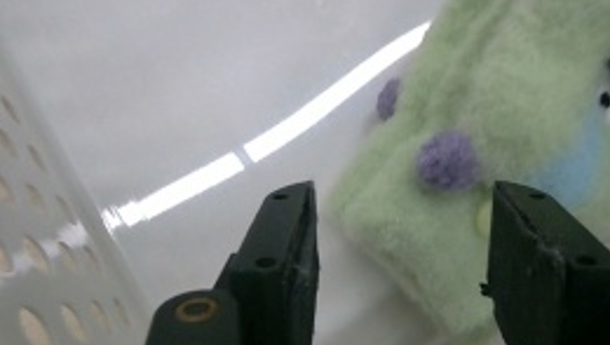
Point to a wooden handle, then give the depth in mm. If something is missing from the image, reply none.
none

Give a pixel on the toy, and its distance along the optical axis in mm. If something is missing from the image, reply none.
(x=524, y=125), 124 millimetres

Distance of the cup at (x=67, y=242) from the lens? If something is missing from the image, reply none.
none

